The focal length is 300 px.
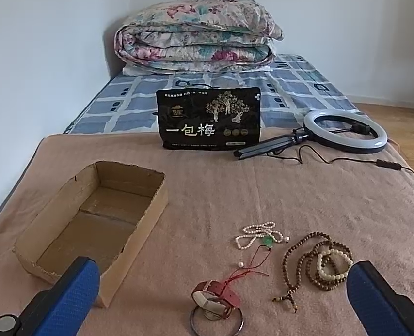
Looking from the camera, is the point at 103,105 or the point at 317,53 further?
the point at 317,53

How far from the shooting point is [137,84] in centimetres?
120.9

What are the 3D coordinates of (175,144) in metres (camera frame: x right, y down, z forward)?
(-0.077, -0.058, 0.713)

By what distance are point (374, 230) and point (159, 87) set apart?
0.940 meters

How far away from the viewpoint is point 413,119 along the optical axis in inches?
67.46

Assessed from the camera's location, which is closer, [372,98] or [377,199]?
[377,199]

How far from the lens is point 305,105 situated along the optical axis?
98.8 centimetres

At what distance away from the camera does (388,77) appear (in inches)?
69.28

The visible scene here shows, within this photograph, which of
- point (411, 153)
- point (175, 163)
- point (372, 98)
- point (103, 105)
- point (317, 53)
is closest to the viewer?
point (175, 163)

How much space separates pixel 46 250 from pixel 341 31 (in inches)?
75.24

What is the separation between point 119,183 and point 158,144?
19.7 cm

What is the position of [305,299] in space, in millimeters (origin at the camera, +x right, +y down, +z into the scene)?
(139, 187, 379)

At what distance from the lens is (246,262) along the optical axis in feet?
1.450

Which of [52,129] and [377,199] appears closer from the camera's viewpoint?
[377,199]

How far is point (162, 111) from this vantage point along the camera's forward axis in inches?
26.67

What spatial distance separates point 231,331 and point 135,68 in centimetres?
120.2

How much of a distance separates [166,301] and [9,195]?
0.467m

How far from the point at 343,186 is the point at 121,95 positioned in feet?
2.863

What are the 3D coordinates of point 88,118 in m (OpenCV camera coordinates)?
(-0.398, -0.168, 0.941)

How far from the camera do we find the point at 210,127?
2.252ft

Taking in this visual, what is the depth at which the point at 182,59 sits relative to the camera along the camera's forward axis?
4.166 feet

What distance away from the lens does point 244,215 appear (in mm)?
529

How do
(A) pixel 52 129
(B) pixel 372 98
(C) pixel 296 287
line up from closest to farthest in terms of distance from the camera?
(C) pixel 296 287 → (A) pixel 52 129 → (B) pixel 372 98
